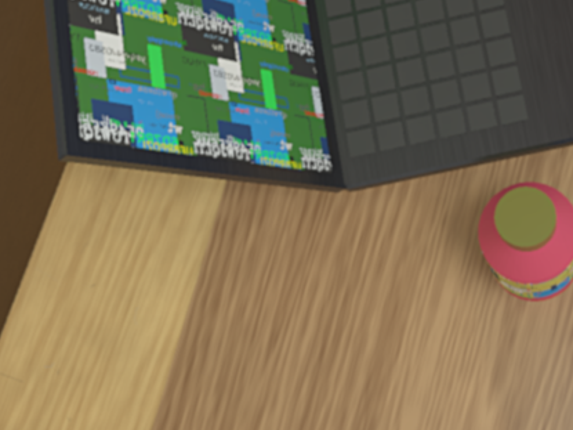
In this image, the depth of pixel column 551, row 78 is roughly 58.7 centimetres.
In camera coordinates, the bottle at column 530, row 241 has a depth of 47.0 centimetres.
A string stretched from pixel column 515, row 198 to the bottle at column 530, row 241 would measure 2.3 centimetres.
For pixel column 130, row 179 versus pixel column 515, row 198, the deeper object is pixel column 130, row 179.
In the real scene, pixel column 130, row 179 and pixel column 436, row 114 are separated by 20.8 centimetres, point to point.
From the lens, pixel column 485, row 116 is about 59.3 centimetres away.
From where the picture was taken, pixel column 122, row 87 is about 52.4 centimetres away.
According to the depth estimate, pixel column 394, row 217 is 60.9 centimetres from the camera.
